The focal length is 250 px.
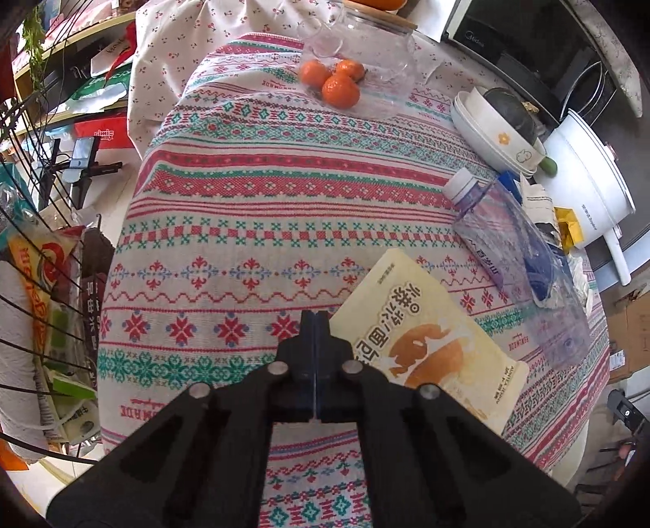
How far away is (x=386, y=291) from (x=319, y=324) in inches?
2.15

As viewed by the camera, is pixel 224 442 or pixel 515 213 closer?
pixel 224 442

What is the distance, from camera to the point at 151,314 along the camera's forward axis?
0.11 m

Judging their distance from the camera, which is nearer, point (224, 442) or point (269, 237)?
point (224, 442)

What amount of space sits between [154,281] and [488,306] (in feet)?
0.80

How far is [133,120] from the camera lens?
1.164 feet

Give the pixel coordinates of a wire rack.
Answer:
(33,284)

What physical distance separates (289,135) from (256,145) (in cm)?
3.3

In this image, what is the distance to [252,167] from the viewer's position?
17.2 centimetres

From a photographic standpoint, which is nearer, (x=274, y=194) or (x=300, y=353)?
(x=300, y=353)

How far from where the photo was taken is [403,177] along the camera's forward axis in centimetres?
21.0

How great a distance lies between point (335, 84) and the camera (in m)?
0.22

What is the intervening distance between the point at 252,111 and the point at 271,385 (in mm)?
222

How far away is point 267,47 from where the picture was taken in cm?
26.8

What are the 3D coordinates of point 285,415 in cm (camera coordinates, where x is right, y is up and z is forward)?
(-0.9, -5.2, 6.8)

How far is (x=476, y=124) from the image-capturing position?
0.24 metres

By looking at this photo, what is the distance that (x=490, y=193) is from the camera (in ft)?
0.52

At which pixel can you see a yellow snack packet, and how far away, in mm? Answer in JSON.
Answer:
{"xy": [423, 337], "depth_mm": 131}

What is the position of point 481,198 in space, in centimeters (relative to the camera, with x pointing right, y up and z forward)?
(13.0, 4.4, 16.0)
